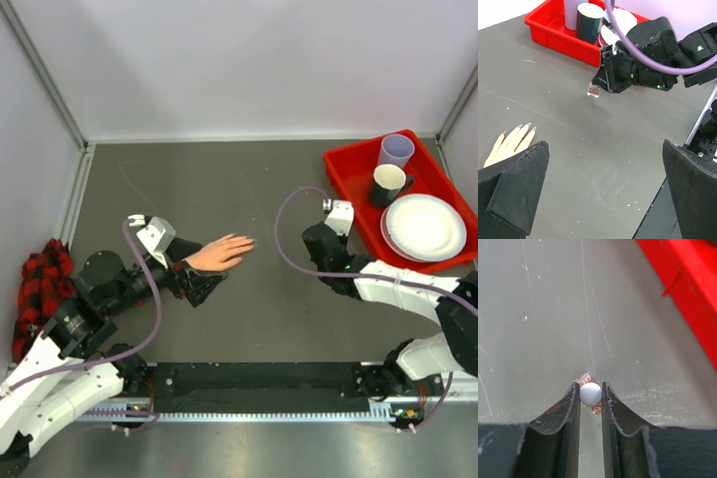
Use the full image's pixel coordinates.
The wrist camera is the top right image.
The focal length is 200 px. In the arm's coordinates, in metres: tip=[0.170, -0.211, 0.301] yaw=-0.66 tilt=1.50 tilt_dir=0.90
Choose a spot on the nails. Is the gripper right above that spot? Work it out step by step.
Nails: pixel (528, 124)
Going straight down, the gripper lands at: (574, 214)
Gap right in the image ≈ -0.129 m
Gap up in the image ≈ 0.189 m
Image right, in the arm's axes = (cos(yaw), sin(yaw)) = (cos(-0.66), sin(-0.66)) = (0.790, -0.613)
Image up, in the arm's axes = (-sin(yaw), cos(yaw)) = (0.613, 0.790)
Move = gap right · image right + gap up · image up = -0.129 · (0.790, -0.613) + 0.189 · (0.613, 0.790) = (0.014, 0.228) m
Goal = tip + move = (0.170, -0.211) + (0.014, 0.228) = (0.184, 0.017) m
Distance to move = √(0.014² + 0.228²) = 0.228 m
Lined up (within 0.02 m)? 0.228 ≥ 0.02, so no
